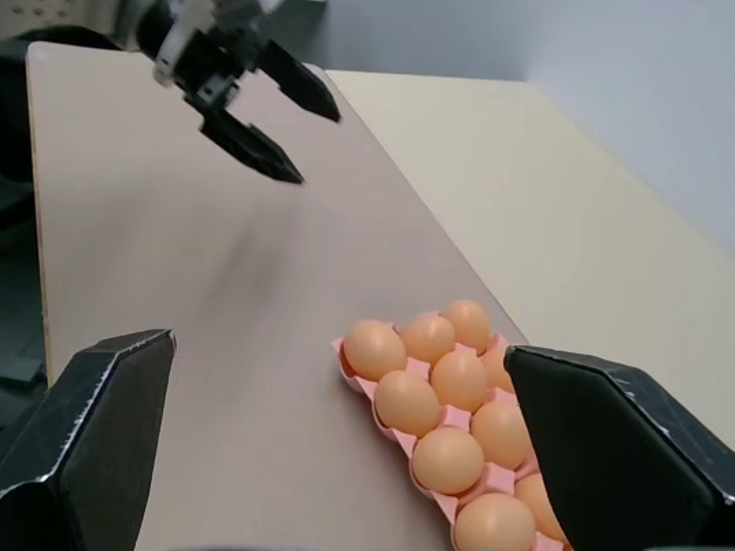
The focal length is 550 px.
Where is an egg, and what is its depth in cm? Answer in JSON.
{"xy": [495, 522], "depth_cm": 29.8}
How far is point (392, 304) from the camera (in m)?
0.47
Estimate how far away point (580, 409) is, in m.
0.08
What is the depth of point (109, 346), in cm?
8.5
